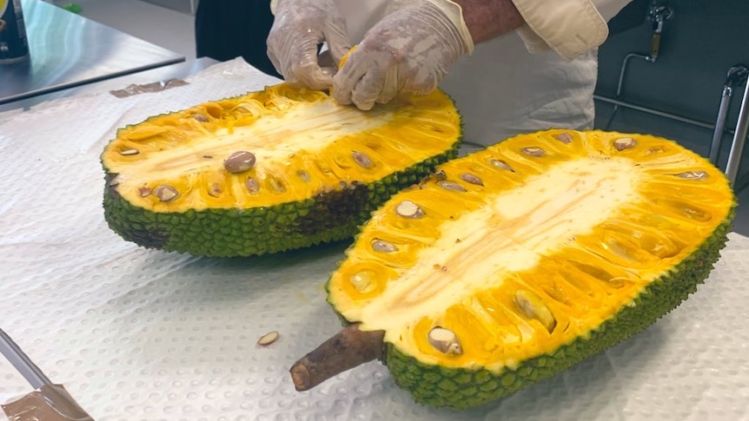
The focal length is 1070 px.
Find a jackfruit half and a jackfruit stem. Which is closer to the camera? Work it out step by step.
Jackfruit half: at (528, 262), depth ≈ 96.3 cm
Jackfruit stem: at (337, 356), depth ≈ 86.3 cm
Compare the depths: 86.3 < 96.3
Closer to the camera: jackfruit stem
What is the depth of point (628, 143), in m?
1.134
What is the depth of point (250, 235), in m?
1.061
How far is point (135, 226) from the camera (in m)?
1.046
